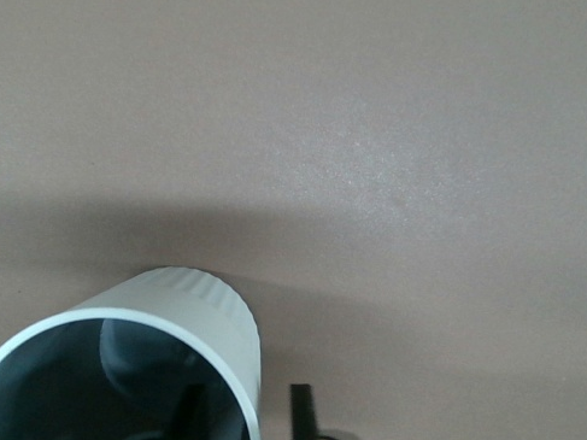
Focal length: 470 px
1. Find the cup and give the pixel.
<178, 311>
